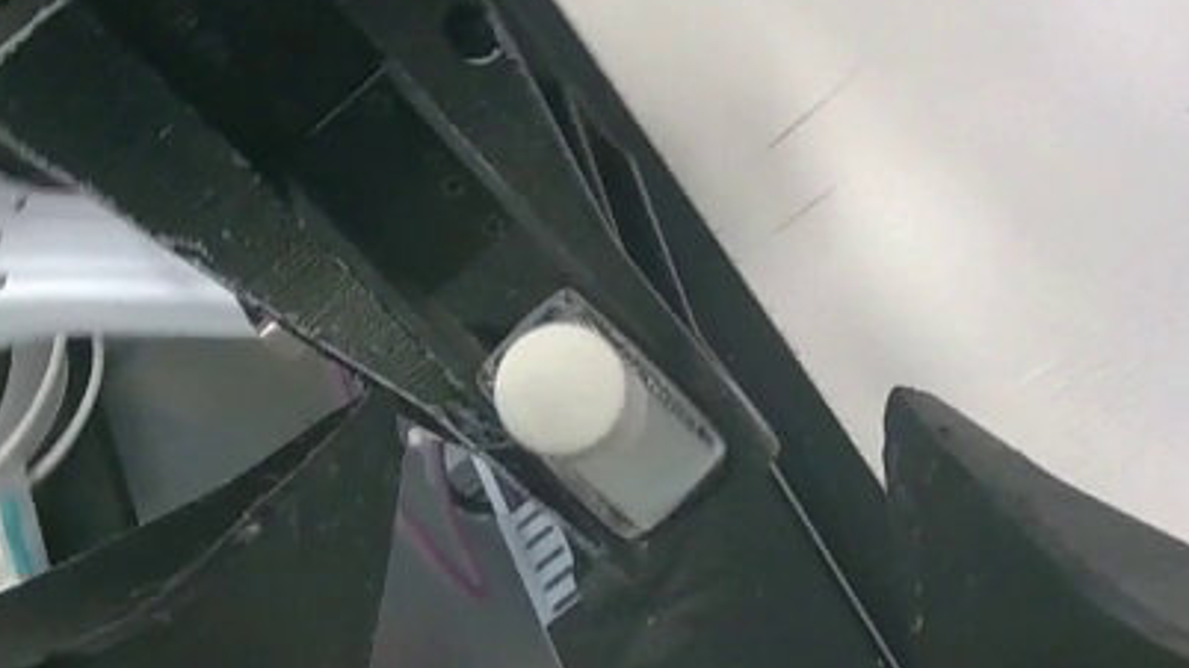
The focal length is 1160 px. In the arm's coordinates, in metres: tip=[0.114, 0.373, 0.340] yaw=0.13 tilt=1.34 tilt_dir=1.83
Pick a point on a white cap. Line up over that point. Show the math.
White cap: pixel (566, 391)
Spot straight below the gripper: (1111, 658)
Gap right in the image ≈ -0.007 m
Gap up in the image ≈ 0.003 m
Image right, in the arm's axes = (cos(yaw), sin(yaw)) = (cos(0.13), sin(0.13)) = (0.992, 0.130)
Image up, in the arm's axes = (-sin(yaw), cos(yaw)) = (-0.130, 0.992)
Move = gap right · image right + gap up · image up = -0.007 · (0.992, 0.130) + 0.003 · (-0.130, 0.992) = (-0.007, 0.002) m
Goal = tip + move = (0.114, 0.373) + (-0.007, 0.002) = (0.107, 0.375) m
Length of the move = √((-0.007)² + 0.002²) = 0.007 m
Lined up before moving (within 0.02 m)? 0.007 < 0.02, so yes
